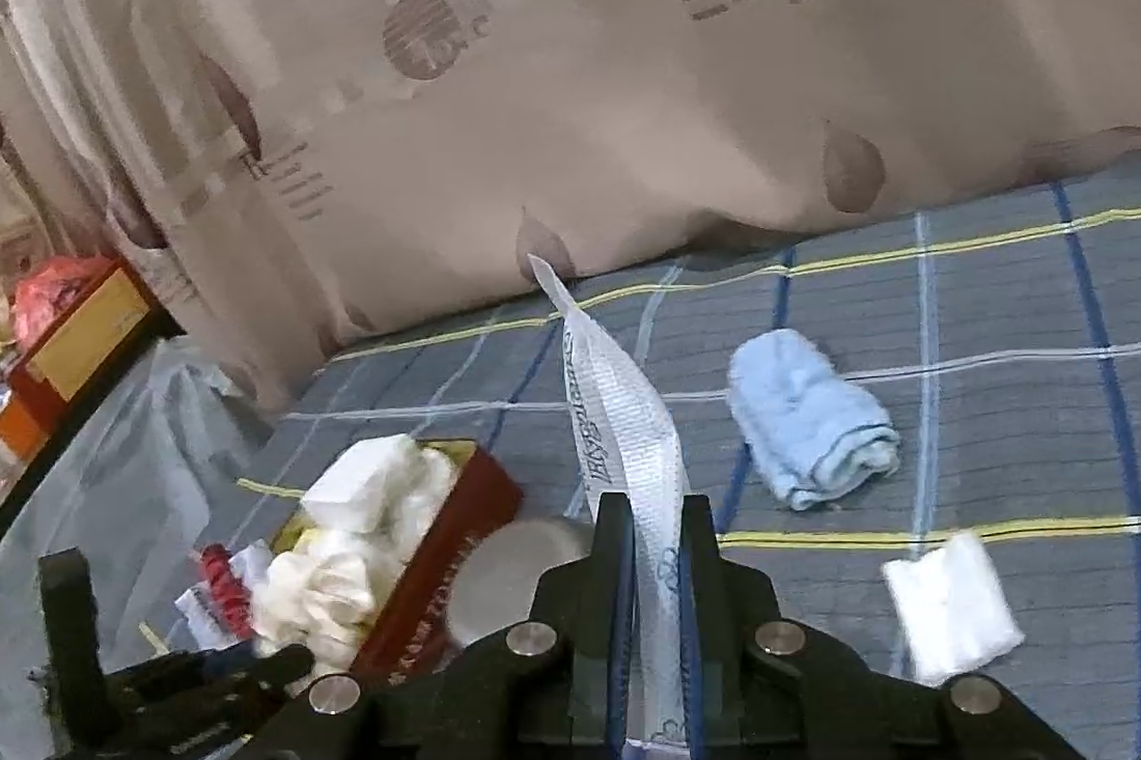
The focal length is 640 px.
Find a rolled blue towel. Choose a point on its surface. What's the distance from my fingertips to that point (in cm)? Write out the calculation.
Where the fingertips would meet: pixel (658, 525), depth: about 12.9 cm
Rolled blue towel: pixel (812, 417), depth: about 30.8 cm
Ahead = object depth - fingertip depth = 30.8 - 12.9 = 17.9 cm
Right of the fingertips: about 7.8 cm
Down from the fingertips: about -0.3 cm
Total distance = sqrt(ahead^2 + right^2 + down^2) = sqrt(17.9^2 + 7.8^2 + (-0.3)^2) = 19.5 cm
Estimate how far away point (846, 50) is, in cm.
36.2
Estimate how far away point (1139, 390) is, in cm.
25.5
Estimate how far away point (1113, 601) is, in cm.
19.2
